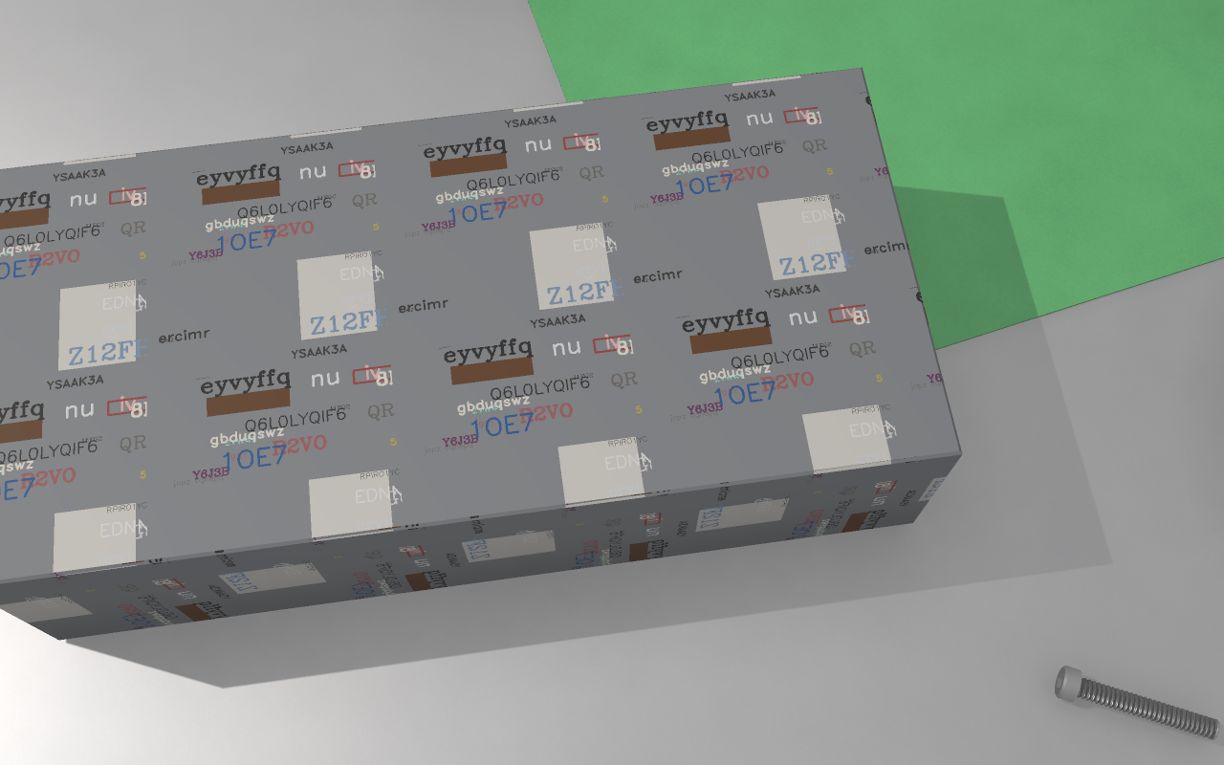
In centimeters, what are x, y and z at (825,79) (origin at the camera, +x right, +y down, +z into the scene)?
(6.1, -8.7, 37.7)

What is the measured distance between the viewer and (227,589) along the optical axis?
352 millimetres

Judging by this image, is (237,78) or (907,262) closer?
(907,262)

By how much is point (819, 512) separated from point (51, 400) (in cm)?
20.5

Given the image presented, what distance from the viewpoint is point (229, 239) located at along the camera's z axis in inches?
14.04

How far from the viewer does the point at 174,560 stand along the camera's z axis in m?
0.323

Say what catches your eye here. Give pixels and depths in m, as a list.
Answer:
- box (456, 353): 0.343 m

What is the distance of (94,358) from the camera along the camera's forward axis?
1.125 feet

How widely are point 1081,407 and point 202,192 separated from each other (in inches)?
10.53

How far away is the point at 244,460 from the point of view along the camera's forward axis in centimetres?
33.2

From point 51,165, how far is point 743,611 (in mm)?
232

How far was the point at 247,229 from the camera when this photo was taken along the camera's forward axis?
358 mm

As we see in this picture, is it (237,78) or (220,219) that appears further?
(237,78)

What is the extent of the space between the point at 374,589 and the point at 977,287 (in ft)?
0.687

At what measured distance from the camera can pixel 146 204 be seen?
14.21 inches

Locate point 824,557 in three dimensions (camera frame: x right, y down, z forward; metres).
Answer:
(0.062, 0.051, 0.386)

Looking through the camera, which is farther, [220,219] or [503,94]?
[503,94]

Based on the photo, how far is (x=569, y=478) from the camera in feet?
1.082
